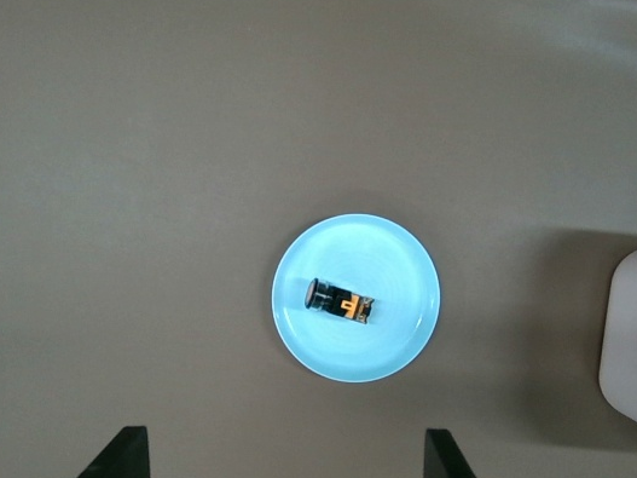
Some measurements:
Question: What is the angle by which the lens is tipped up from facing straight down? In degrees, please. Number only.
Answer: 4

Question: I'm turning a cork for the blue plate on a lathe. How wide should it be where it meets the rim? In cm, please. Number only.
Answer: 17.5

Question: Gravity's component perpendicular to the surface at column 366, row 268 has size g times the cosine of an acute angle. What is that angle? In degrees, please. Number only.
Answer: 2

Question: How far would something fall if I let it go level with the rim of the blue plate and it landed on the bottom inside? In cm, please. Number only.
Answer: 1.4

